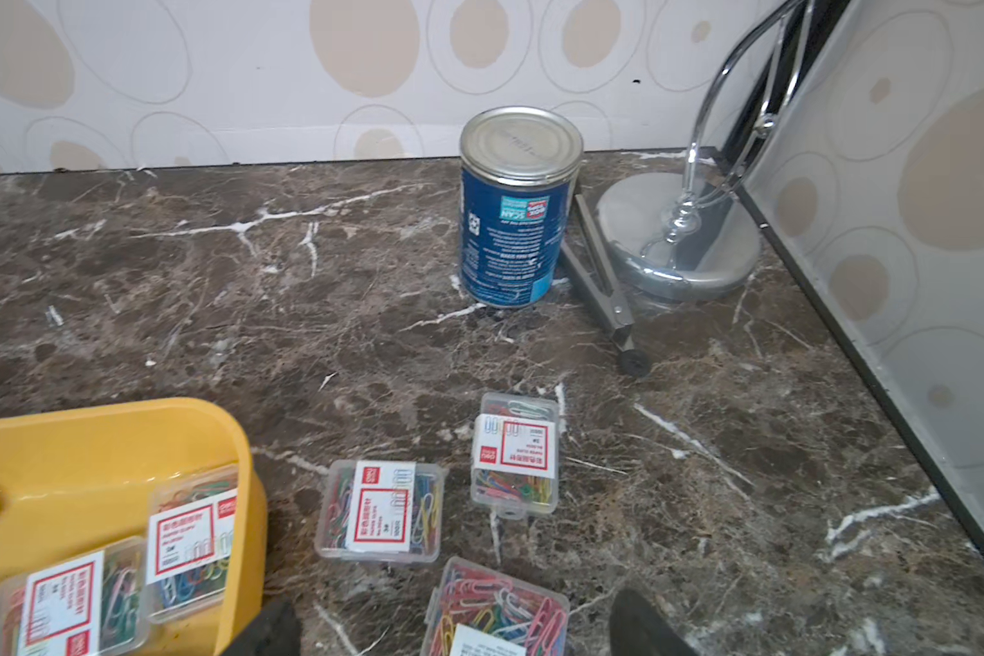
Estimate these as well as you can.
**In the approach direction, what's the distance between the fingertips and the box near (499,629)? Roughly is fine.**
Only counting the approach direction, the box near (499,629) is forward of the fingertip plane by 8 cm.

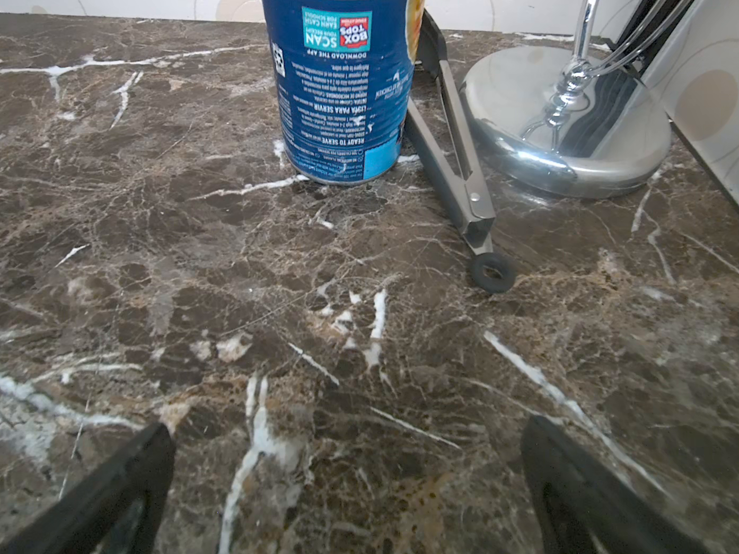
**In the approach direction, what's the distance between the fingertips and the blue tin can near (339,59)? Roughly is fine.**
Only counting the approach direction, the blue tin can near (339,59) is forward of the fingertip plane by 12 cm.

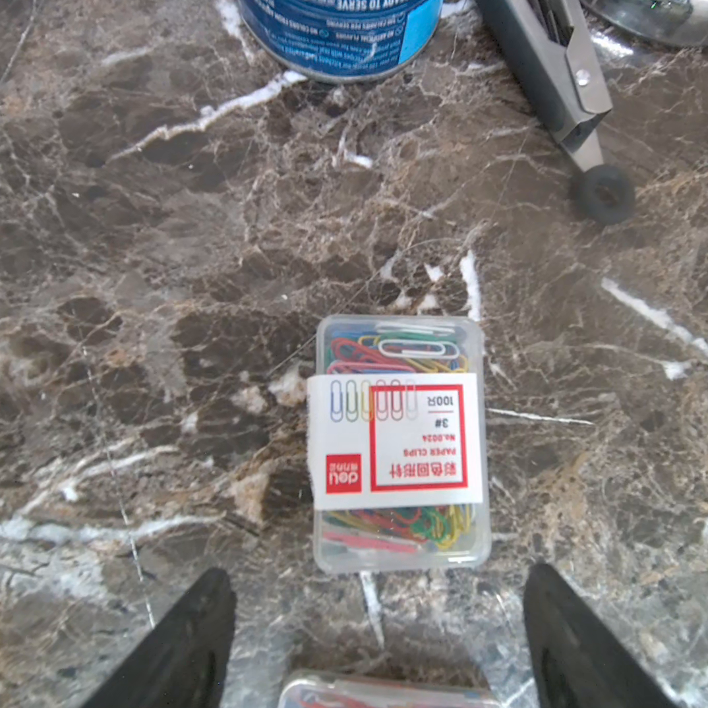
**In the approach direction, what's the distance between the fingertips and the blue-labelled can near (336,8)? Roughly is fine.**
Only counting the approach direction, the blue-labelled can near (336,8) is forward of the fingertip plane by 11 cm.

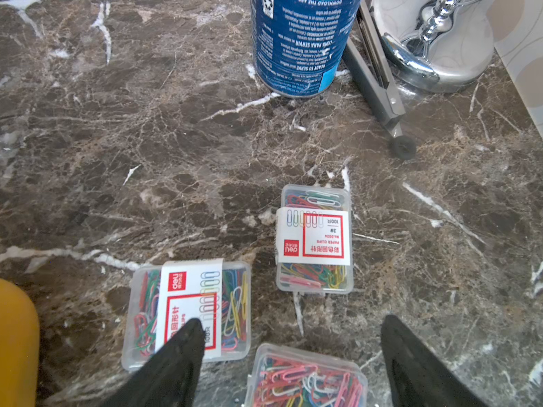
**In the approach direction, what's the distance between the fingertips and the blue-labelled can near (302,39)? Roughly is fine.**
Only counting the approach direction, the blue-labelled can near (302,39) is forward of the fingertip plane by 14 cm.

